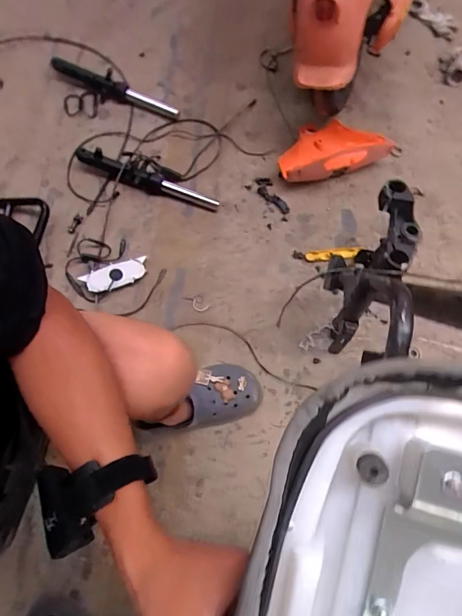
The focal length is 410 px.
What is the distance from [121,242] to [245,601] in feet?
2.70

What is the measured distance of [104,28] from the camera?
45.73 inches

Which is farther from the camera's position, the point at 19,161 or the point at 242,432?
the point at 19,161

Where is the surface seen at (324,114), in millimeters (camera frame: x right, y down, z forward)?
(275, -565, 1206)

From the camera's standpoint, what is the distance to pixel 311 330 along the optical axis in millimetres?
928

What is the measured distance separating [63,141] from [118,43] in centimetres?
36.3

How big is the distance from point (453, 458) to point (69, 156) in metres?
1.04

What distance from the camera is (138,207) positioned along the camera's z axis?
38.97 inches

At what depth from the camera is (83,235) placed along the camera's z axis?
94.5 centimetres

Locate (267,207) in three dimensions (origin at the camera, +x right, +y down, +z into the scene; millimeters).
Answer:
(93, -256, 1047)

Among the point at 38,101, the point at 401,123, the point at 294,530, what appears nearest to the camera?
the point at 294,530

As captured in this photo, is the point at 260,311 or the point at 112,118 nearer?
the point at 260,311

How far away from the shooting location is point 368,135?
3.560 feet

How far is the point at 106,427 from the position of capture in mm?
349

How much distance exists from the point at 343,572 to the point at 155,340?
254mm

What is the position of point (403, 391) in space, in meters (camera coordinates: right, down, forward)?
(0.122, 0.059, 0.292)

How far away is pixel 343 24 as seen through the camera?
88.6 cm

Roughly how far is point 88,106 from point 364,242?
0.80 m

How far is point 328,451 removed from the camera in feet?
0.95

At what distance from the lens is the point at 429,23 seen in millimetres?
1436

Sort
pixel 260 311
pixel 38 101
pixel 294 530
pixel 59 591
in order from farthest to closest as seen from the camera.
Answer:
pixel 38 101
pixel 260 311
pixel 59 591
pixel 294 530

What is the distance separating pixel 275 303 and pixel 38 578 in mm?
690

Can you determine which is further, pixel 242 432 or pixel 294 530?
pixel 242 432
